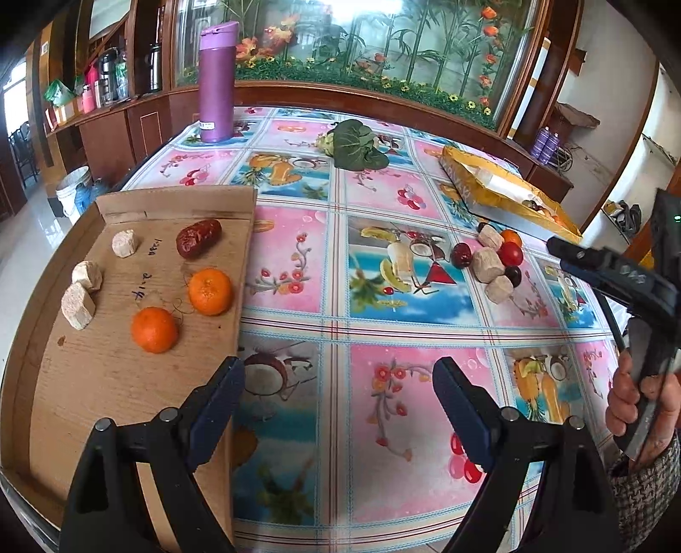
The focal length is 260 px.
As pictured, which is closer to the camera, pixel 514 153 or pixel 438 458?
pixel 438 458

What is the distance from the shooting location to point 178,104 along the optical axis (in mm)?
887

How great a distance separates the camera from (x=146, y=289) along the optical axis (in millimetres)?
170

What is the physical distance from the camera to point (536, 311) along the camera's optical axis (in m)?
0.24

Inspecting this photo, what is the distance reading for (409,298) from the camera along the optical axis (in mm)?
220

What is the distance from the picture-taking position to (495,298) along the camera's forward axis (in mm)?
235

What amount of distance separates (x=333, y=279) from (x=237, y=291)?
0.258 feet

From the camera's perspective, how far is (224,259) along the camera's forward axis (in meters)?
0.20

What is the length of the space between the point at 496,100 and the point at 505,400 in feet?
5.03

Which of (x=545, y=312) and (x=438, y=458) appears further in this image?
(x=545, y=312)

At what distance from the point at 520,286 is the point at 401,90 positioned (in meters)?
1.19

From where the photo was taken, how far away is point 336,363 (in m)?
0.17

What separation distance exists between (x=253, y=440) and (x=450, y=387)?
0.375 feet

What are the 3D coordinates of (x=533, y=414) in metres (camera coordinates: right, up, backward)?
(0.170, -0.113, -0.162)

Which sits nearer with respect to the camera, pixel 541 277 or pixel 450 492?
pixel 450 492

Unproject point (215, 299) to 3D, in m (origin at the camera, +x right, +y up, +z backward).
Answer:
(-0.082, -0.009, -0.160)

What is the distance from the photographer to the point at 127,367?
13.0 centimetres

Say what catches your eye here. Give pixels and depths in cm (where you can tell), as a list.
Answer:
- green leafy vegetable (357,144): 33.8 cm
- purple flask (217,81): 28.0 cm
- cardboard sheet (106,362)
- yellow box (489,187)
- red date (198,238): 18.8 cm
